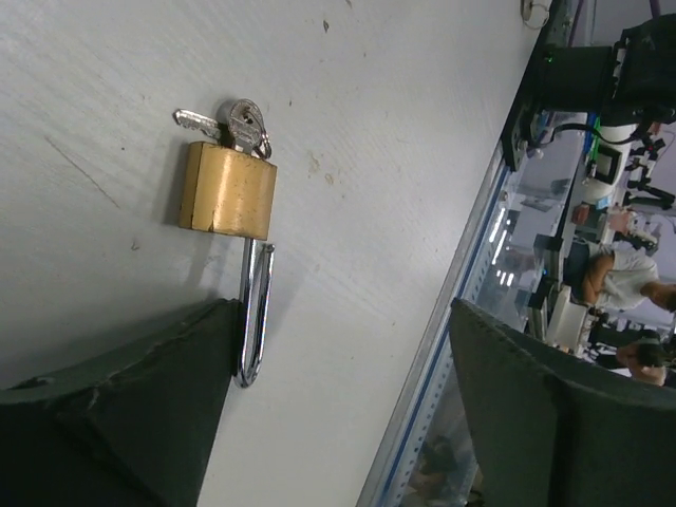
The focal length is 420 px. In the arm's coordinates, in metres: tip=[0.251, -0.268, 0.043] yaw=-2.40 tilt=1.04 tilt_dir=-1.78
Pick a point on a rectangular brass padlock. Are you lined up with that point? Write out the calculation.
Rectangular brass padlock: pixel (228, 190)
Going straight down, the gripper lands at: (271, 285)
Gap right in the image ≈ -0.030 m
Gap up in the image ≈ 0.045 m
Image right, in the arm's axes = (cos(yaw), sin(yaw)) = (cos(-2.40), sin(-2.40)) = (-0.737, -0.675)
Image up, in the arm's axes = (-sin(yaw), cos(yaw)) = (0.675, -0.737)
Move = gap right · image right + gap up · image up = -0.030 · (-0.737, -0.675) + 0.045 · (0.675, -0.737) = (0.052, -0.013) m
Target = tip + move = (0.251, -0.268) + (0.052, -0.013) = (0.303, -0.281) m
Distance to move = √(0.052² + (-0.013)²) = 0.054 m
Lined up (within 0.02 m)? 0.054 ≥ 0.02, so no
